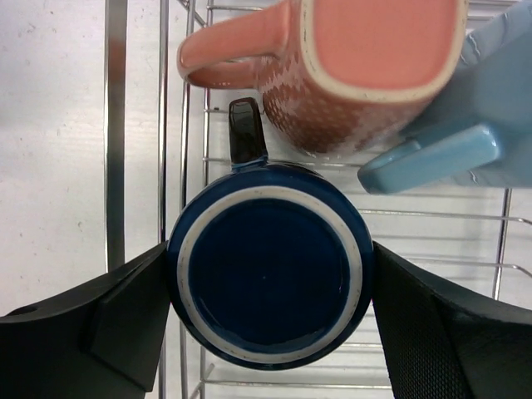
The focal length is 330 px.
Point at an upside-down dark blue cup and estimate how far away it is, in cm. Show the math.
Location: (270, 278)
Edges: (226, 360), (315, 173)
Size in the image = √((315 − 226)² + (360 − 173)²) = 207 px
Physical size ≈ 7.9 cm
Depth = focal length × physical size ÷ size in the image = 330 × 7.9 ÷ 207 = 12.6 cm
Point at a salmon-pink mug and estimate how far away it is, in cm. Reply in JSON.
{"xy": [366, 66], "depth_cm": 9.8}
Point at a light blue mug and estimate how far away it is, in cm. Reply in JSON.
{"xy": [478, 125], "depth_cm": 11.9}
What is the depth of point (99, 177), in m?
0.23
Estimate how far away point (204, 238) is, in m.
0.12
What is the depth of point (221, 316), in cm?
12.3
